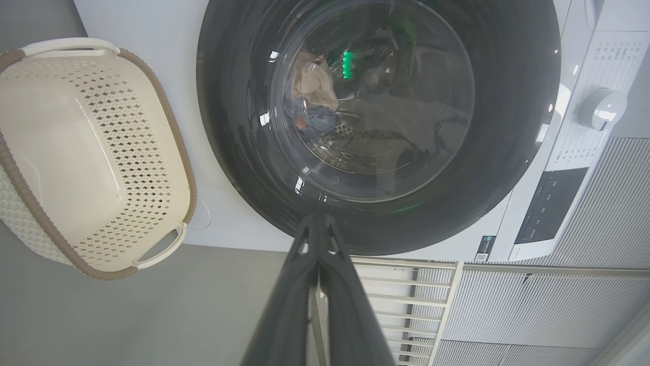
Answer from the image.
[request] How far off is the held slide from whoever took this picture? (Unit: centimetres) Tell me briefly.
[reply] I can't tell, because I don't see any held slide.
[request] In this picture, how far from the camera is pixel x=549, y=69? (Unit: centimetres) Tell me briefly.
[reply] The depth is 26.8cm.
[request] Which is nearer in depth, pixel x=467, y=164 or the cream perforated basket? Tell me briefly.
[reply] pixel x=467, y=164
